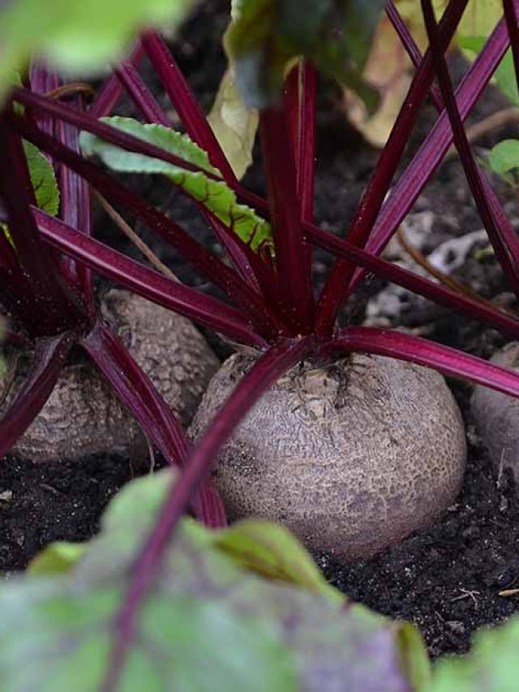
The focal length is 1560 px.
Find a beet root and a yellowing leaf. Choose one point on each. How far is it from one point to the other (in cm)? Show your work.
Beet root: at (341, 452), depth ~ 53.1 cm
Yellowing leaf: at (233, 125), depth ~ 62.4 cm
Gap in the image plane ~ 13.1 cm
Depth gap = 62.4 - 53.1 = 9.3 cm
Straight-line distance = sqrt(gap in the image plane**2 + depth gap**2) = sqrt(13.1**2 + 9.3**2) = 16.1 cm
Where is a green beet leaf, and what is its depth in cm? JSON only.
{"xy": [182, 176], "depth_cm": 45.7}
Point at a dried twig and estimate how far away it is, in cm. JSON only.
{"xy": [441, 274], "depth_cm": 63.2}
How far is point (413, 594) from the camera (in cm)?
52.9
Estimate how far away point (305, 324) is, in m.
0.527
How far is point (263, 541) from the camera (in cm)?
38.7
